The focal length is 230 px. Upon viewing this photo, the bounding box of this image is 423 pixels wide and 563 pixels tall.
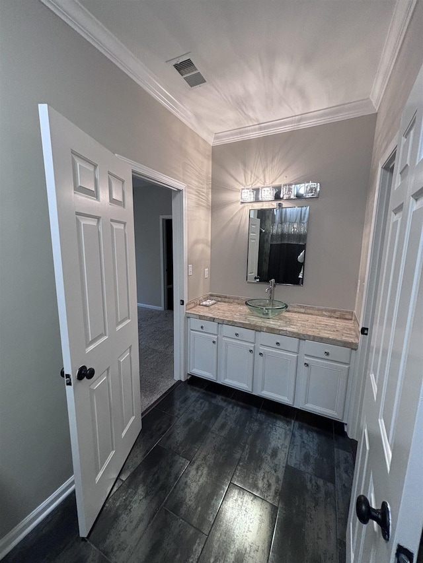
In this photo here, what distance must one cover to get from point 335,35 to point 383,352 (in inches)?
72.4

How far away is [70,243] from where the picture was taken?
1.04 meters

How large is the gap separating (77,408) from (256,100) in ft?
8.55

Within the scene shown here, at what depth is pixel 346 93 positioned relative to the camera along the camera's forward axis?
6.24 ft

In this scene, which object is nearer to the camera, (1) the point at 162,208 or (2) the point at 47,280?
(2) the point at 47,280

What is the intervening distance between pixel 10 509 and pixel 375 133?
361cm

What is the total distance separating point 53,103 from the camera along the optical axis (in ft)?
3.95

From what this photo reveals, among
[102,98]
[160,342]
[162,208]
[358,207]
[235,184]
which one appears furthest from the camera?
[162,208]

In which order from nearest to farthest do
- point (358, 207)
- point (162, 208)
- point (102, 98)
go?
1. point (102, 98)
2. point (358, 207)
3. point (162, 208)

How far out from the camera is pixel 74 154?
1074 millimetres

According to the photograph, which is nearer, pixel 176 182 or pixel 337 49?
pixel 337 49

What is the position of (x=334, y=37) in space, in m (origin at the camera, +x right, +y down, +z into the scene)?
(0.75, -1.49, 1.40)

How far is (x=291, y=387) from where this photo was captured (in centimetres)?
211

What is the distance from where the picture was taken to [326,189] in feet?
7.48

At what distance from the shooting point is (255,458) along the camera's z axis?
1.70m

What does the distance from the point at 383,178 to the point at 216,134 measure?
1829mm

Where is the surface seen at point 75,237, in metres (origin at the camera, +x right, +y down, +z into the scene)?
(-0.64, -0.21, 1.07)

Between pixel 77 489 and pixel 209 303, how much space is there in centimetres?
188

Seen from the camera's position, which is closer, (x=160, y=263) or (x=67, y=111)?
(x=67, y=111)

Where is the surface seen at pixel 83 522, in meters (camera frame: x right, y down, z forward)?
(-0.66, 1.24, 1.18)

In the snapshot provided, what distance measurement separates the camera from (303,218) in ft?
7.86

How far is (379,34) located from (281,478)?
2862mm

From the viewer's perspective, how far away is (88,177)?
3.87 ft
